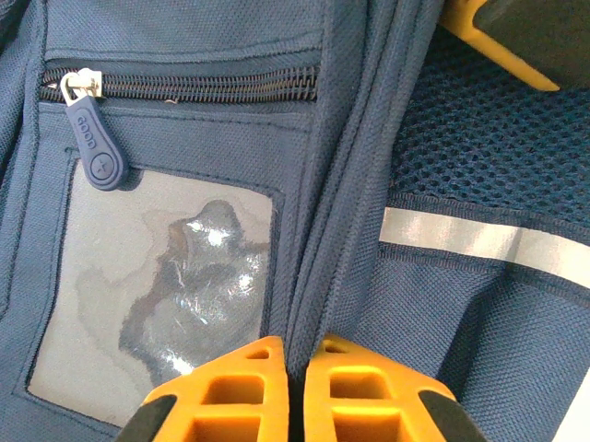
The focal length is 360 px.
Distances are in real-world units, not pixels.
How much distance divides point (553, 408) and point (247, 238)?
111mm

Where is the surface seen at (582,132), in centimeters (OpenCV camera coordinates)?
(8.7, -2.6, 10.6)

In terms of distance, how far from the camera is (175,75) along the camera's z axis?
14.6cm

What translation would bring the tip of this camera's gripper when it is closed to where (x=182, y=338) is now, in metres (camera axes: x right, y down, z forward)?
(-0.044, 0.013, 0.049)

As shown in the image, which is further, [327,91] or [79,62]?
[79,62]

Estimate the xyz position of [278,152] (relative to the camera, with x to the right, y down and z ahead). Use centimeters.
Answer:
(-0.4, -2.4, 13.0)

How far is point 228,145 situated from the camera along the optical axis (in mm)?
140

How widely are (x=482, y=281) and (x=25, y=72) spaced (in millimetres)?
215

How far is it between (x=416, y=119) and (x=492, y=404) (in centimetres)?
9.1

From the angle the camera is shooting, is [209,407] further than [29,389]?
No

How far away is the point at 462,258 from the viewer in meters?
0.116

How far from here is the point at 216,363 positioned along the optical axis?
0.247 feet

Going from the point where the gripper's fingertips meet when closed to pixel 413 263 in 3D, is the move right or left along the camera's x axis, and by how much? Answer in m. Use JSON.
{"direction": "right", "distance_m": 0.039}

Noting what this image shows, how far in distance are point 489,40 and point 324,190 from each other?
0.049 m

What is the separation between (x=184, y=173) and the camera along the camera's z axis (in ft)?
0.485

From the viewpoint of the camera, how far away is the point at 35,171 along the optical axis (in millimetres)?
173

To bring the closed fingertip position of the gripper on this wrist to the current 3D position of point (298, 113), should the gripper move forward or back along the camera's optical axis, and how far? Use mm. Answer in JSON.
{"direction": "forward", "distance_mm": 30}

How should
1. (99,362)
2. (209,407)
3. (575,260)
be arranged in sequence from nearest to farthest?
1. (209,407)
2. (575,260)
3. (99,362)

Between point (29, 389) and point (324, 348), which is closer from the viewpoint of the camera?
point (324, 348)

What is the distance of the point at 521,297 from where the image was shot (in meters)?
0.111

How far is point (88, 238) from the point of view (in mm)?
165

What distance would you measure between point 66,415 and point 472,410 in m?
0.166

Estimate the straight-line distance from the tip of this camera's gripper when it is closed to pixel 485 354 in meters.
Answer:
0.064

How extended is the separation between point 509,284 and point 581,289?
0.71 inches

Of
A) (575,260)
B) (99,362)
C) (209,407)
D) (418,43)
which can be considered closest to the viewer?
(209,407)

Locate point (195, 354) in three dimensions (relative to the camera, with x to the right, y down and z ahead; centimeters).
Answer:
(-3.7, 5.3, 13.8)

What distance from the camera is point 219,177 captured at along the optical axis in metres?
0.143
